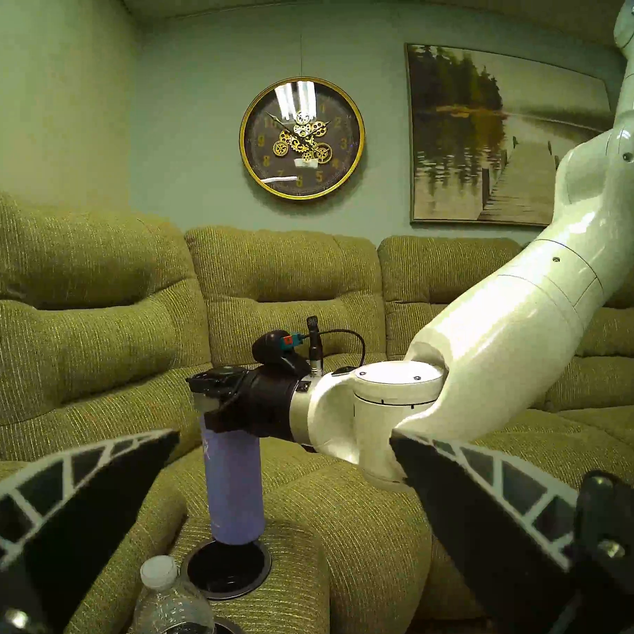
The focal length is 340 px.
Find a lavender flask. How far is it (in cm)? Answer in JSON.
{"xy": [234, 486], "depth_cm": 41.0}
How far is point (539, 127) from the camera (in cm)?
141.7
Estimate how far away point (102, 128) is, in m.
1.447
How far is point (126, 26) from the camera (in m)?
1.465
